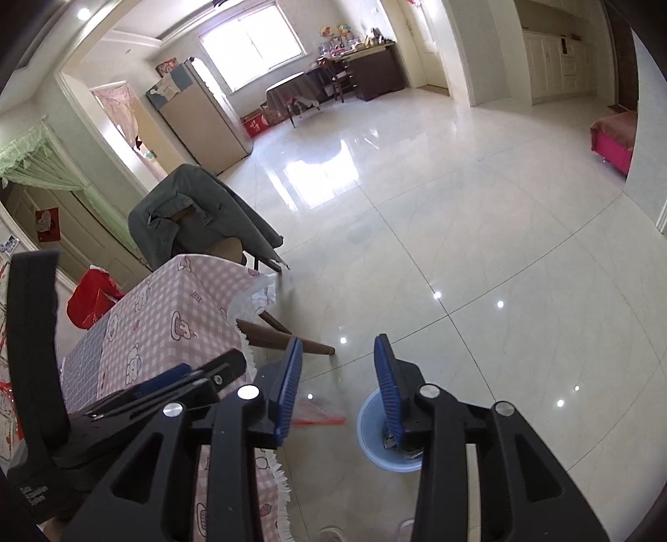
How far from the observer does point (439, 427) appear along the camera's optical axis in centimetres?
6.3

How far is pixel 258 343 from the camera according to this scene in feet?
2.23

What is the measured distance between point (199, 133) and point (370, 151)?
2474mm

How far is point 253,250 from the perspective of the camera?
43.64 inches

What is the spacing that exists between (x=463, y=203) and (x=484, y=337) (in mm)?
734

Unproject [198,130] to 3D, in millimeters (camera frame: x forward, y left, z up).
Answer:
(2667, 1853, 2005)

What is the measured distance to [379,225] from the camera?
1.33 metres

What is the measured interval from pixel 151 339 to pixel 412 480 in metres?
0.83

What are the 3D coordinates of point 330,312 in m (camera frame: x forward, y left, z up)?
(1.136, 0.022, -0.144)

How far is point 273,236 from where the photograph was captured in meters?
1.21

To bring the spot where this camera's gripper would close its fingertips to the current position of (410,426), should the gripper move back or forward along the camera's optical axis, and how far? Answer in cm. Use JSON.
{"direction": "back", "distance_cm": 6.1}

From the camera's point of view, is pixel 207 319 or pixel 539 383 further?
pixel 539 383

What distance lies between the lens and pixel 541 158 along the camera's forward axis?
3.758 feet

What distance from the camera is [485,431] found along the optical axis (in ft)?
0.21

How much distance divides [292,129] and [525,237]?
10.593ft

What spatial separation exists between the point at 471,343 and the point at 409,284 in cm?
37.0

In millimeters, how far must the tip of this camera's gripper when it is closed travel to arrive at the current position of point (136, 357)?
425

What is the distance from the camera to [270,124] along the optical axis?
3.59 m

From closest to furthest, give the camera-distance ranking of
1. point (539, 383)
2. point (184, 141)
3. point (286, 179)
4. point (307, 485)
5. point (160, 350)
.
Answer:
point (160, 350) < point (539, 383) < point (307, 485) < point (286, 179) < point (184, 141)

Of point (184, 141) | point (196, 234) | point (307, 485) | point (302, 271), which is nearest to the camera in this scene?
point (307, 485)

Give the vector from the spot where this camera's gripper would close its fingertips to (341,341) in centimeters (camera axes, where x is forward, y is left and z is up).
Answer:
(90.0, -2.3, -21.7)

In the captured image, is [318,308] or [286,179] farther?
[286,179]

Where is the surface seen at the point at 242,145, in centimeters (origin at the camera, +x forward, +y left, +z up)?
(305.5, 129.2, 186.7)

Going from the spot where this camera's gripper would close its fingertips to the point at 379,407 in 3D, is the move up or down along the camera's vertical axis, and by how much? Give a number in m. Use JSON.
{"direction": "down", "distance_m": 0.316}

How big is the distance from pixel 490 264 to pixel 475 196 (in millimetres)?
467

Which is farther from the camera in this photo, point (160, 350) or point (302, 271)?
point (302, 271)

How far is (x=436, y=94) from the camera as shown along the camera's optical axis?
228.7 cm
